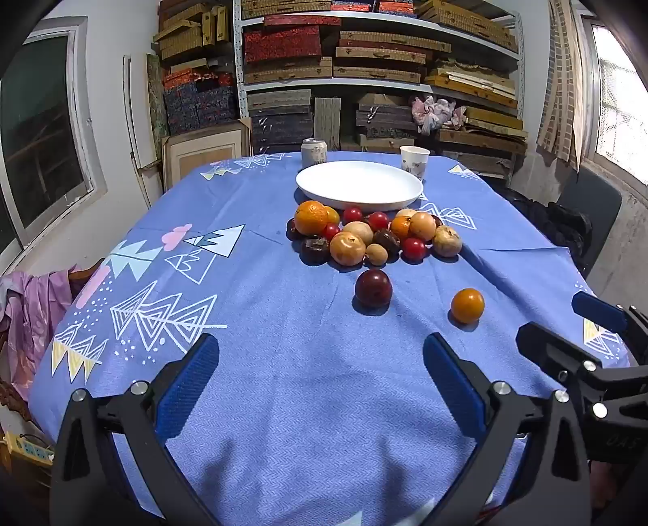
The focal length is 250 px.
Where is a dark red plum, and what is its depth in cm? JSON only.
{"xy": [373, 288], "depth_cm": 25.0}
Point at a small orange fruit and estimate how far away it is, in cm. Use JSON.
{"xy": [467, 305], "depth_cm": 23.0}
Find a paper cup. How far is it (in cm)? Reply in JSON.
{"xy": [414, 161], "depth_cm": 50.7}
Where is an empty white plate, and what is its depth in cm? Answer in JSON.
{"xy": [360, 184], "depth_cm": 51.7}
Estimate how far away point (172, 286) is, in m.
0.295
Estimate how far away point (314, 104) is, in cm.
129.1
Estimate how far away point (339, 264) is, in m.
0.309
